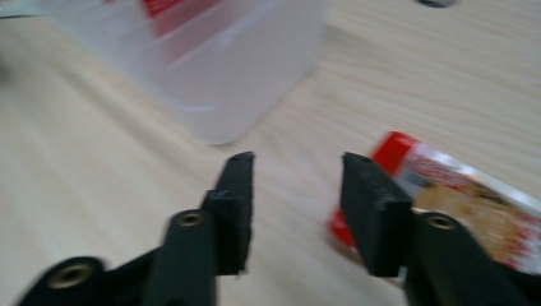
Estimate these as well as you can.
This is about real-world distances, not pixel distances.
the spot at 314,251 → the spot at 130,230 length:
4.5 inches
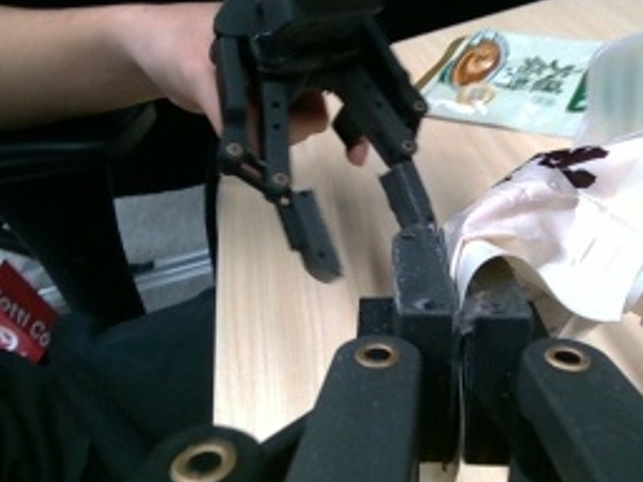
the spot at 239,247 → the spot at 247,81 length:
5.8 inches
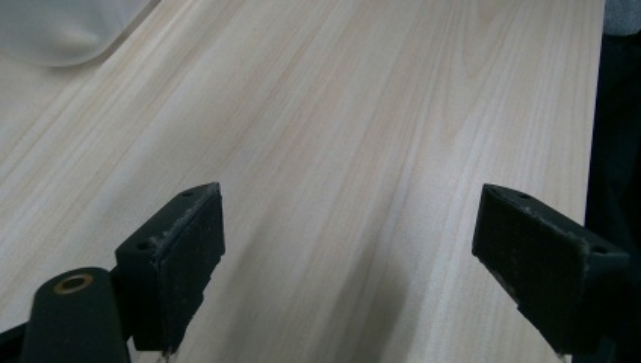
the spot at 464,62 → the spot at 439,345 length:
5.3 inches
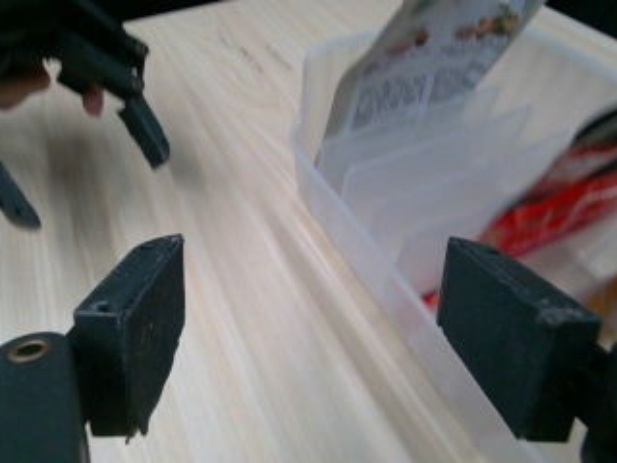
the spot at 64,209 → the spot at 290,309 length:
6.6 inches
